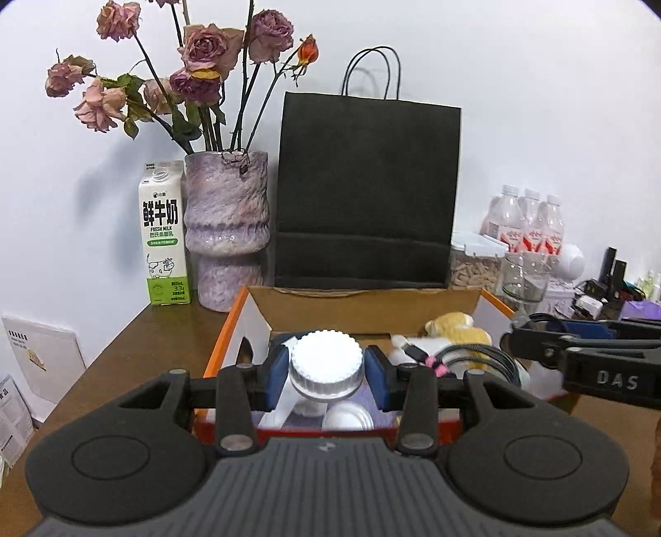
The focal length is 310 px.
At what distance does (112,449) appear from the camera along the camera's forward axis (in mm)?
46

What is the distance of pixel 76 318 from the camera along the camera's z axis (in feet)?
1.91

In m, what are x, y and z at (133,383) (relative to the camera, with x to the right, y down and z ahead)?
(-0.217, 0.119, 0.279)

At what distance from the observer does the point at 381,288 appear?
1.461 ft

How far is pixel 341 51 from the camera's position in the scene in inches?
16.63

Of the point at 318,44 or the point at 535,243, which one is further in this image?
the point at 535,243

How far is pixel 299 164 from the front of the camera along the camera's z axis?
0.39 metres

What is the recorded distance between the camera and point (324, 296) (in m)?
0.38

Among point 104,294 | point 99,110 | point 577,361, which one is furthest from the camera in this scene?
point 104,294

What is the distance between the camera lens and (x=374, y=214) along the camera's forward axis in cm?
41.8

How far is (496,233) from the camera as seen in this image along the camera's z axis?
19.25 inches

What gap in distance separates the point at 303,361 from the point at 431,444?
92mm

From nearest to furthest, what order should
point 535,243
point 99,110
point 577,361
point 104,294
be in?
point 577,361, point 99,110, point 535,243, point 104,294

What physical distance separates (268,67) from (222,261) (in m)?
0.34

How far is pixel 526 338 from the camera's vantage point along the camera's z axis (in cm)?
17.5

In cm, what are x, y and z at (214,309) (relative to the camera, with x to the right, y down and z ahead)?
(-17.5, 5.1, 45.3)

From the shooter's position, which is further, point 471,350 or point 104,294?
point 104,294

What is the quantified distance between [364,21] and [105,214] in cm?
61.8

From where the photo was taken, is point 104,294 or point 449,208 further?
point 104,294

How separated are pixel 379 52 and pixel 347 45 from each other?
5.9cm

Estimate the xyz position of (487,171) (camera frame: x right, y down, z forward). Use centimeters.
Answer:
(29.9, -19.8, 49.9)

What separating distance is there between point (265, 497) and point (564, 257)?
2.259 ft

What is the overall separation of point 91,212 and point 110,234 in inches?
2.79
